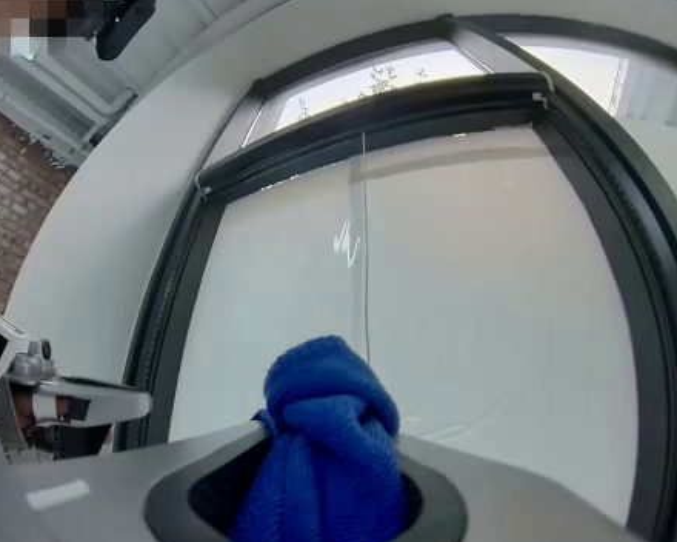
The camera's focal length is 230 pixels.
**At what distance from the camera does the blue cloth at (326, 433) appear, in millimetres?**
66 mm

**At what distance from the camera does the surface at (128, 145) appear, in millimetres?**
447 mm

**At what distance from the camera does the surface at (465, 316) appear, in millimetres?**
288 mm

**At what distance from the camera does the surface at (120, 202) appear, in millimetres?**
421 mm

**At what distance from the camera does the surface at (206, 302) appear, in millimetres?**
481 mm

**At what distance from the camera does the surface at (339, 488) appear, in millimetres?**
60 mm

